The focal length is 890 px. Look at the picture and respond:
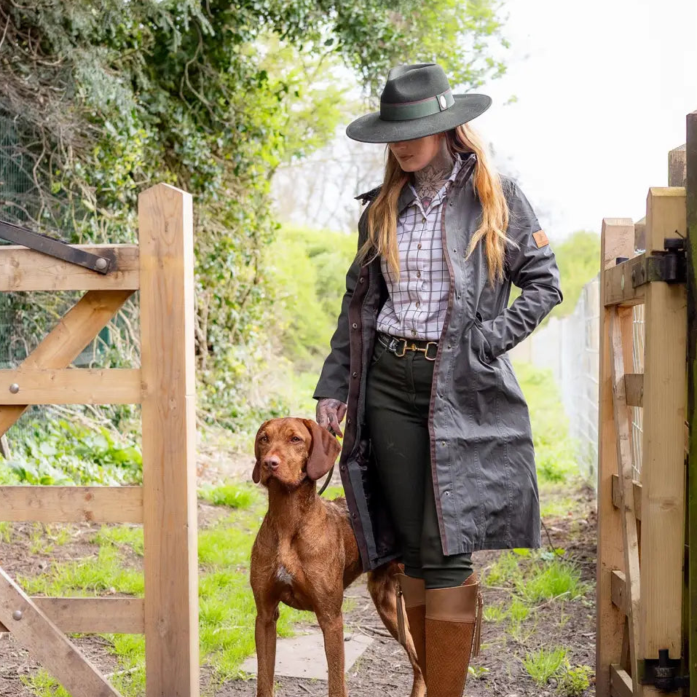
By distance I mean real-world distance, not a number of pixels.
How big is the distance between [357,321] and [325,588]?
908 millimetres

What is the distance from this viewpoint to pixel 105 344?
8211 millimetres

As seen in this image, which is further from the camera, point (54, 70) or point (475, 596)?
point (54, 70)

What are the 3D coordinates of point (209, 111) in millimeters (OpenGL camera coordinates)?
(-1467, 2499, -9381)

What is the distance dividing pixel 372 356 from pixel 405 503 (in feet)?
1.68

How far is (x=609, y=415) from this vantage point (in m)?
3.41

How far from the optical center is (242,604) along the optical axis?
15.3 feet

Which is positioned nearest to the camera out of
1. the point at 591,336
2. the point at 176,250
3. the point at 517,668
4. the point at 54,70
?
the point at 176,250

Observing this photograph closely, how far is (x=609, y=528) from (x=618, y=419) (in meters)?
0.44

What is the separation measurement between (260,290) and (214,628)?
689 cm

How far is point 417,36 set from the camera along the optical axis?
10.7 m

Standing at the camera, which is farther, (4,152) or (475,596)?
(4,152)

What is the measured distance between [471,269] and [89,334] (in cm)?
127

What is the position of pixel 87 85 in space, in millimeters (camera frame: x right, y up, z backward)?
(-2040, 2053, -6955)

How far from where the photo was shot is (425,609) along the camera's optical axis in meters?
2.96

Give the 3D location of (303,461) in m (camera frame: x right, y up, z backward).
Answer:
(-0.15, -0.37, -2.95)

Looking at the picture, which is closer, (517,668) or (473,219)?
(473,219)

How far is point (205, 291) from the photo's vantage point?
9934mm

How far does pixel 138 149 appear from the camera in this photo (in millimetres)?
8171

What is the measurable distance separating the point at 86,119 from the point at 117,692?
18.9 feet

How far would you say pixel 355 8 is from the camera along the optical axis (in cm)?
869

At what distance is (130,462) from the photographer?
739 centimetres

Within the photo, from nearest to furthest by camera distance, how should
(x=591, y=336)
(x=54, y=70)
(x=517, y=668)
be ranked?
(x=517, y=668) → (x=54, y=70) → (x=591, y=336)
